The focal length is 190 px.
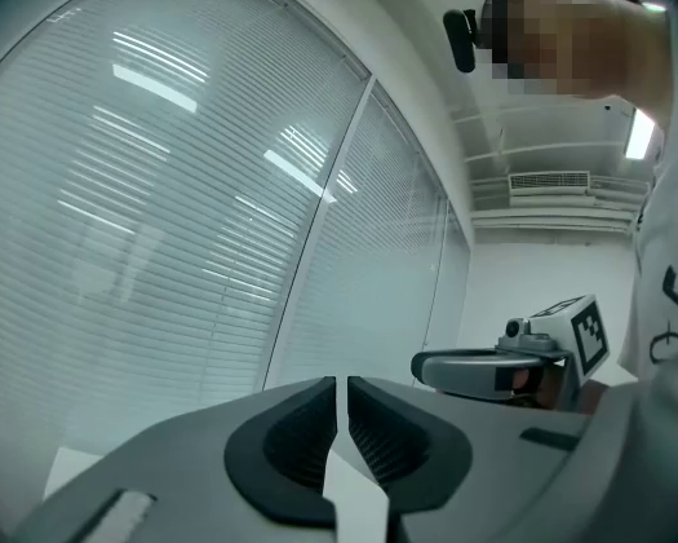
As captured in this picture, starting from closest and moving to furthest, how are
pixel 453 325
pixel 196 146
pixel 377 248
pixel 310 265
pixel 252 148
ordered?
pixel 196 146
pixel 252 148
pixel 310 265
pixel 377 248
pixel 453 325

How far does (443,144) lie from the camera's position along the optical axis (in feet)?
4.765

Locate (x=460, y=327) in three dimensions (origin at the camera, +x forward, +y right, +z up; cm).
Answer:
(197.5, 139.5, -63.0)

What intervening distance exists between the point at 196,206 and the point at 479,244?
2.974 m

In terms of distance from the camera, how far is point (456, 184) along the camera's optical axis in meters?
1.678

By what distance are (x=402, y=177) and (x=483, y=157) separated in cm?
172.2

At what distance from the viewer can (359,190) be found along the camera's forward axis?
0.773 m

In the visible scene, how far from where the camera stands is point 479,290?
6.740 ft

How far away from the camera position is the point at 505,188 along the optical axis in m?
1.901

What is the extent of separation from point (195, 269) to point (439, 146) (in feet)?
6.042

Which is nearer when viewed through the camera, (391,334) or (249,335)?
(249,335)

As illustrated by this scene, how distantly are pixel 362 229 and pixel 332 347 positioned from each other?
0.477m

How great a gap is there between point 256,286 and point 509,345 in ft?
1.711

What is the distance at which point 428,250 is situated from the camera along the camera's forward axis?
124.8 cm

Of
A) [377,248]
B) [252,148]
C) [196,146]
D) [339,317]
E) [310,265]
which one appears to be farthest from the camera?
[377,248]

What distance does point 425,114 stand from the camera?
3.945 ft

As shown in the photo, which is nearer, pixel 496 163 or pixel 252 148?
pixel 252 148

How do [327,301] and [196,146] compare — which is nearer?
[196,146]

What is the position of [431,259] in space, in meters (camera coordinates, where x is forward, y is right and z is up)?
(1.296, 0.651, 0.091)

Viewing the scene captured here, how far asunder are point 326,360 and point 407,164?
1.135 meters

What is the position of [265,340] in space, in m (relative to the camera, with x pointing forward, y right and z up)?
(0.513, -0.210, -0.196)

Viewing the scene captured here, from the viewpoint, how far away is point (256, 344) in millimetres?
494

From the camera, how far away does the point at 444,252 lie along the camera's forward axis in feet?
4.861
